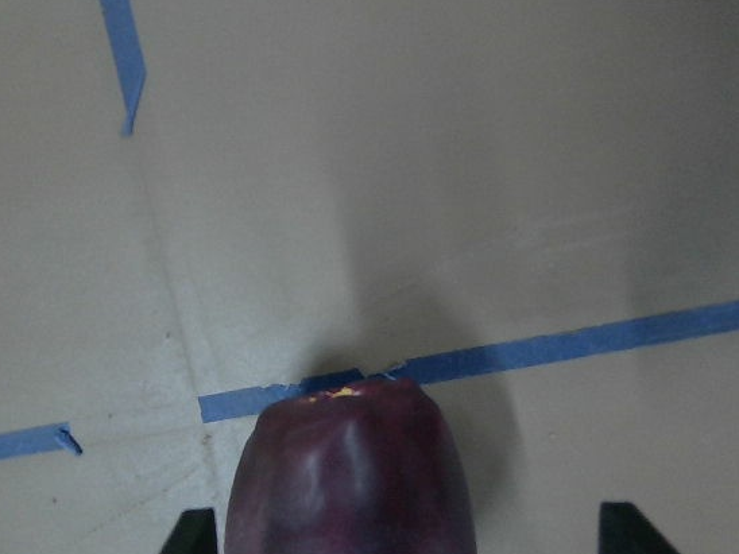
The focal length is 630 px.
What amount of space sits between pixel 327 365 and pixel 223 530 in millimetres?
74

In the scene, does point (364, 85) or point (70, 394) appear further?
point (70, 394)

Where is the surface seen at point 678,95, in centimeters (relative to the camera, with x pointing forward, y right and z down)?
(19.6, 9.5, -5.6)

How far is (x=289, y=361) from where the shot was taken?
21.7 cm

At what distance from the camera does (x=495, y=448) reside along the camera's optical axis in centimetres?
21.5

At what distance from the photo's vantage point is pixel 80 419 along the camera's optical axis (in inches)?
8.90

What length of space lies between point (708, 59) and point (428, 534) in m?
0.163

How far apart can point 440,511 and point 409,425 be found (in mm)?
24

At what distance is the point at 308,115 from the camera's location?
20.5 centimetres

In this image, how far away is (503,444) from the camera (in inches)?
8.44

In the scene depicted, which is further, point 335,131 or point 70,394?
point 70,394

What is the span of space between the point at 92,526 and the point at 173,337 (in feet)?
0.269

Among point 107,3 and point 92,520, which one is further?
point 92,520

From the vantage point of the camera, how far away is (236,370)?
0.717 ft

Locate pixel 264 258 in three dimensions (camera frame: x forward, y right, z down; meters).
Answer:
(0.212, -0.035, -0.006)

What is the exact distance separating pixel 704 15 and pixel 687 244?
0.069 metres

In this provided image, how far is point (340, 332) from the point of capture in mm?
214

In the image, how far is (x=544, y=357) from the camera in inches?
8.24

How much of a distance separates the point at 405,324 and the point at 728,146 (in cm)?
11.5

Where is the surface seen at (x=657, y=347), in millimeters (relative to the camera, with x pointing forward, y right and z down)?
(206, 94, 23)

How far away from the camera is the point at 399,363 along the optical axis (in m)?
0.213
